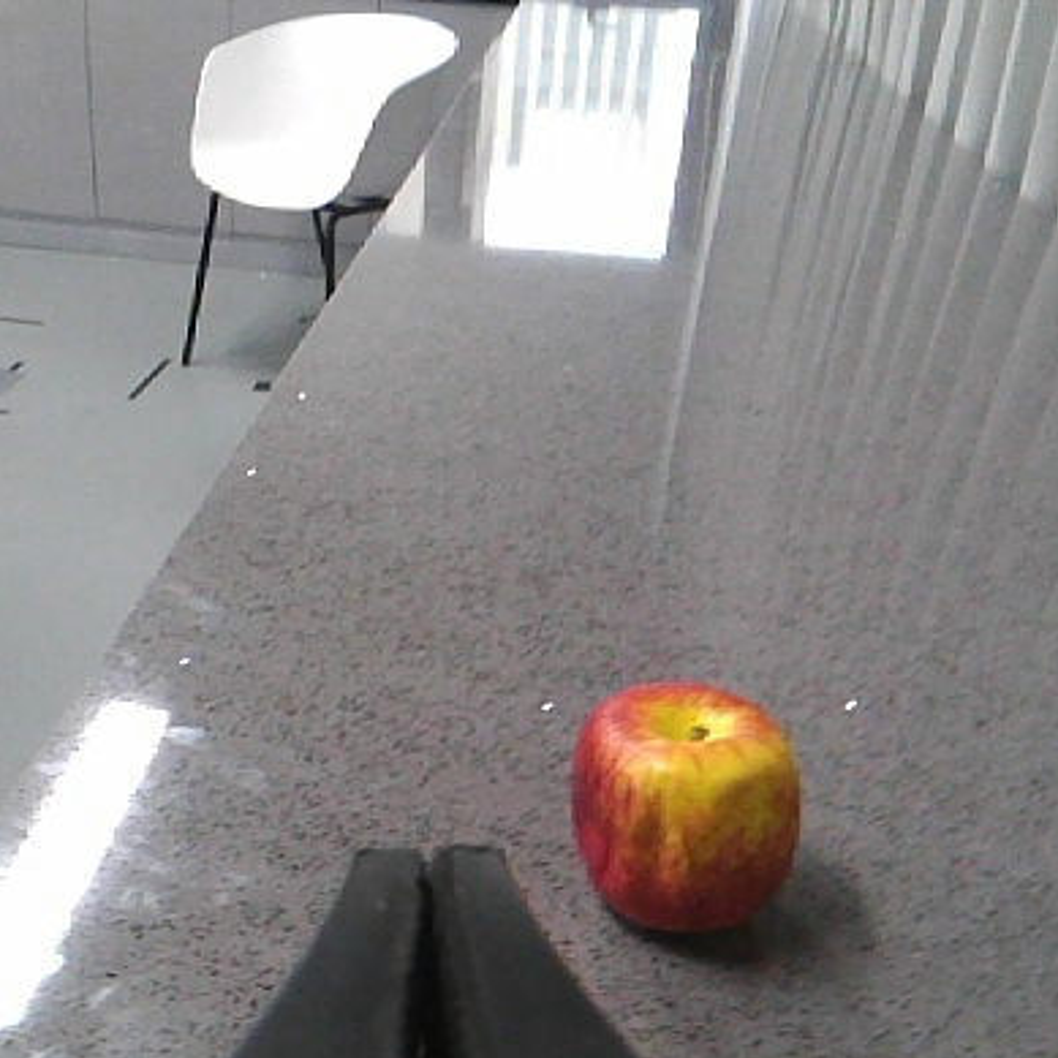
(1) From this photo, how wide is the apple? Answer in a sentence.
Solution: The physical width of the apple comes out to 0.068m.
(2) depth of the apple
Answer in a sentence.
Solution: Measured from the camera, the apple is 0.392m away.
